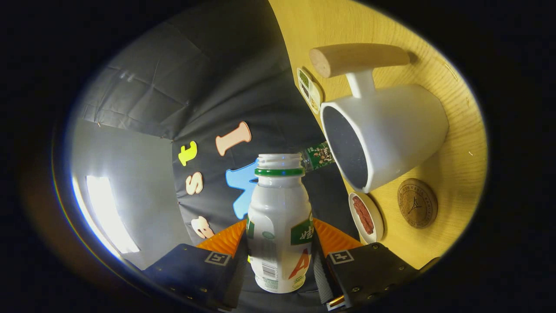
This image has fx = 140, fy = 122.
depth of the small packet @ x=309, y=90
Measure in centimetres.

35.2 centimetres

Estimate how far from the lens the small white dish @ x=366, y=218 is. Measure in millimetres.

268 millimetres

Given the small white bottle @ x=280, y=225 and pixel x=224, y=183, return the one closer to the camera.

the small white bottle @ x=280, y=225

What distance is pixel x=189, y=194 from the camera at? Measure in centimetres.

96.7 centimetres

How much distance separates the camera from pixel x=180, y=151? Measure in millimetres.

1078 millimetres

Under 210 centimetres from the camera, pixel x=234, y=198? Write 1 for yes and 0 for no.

1

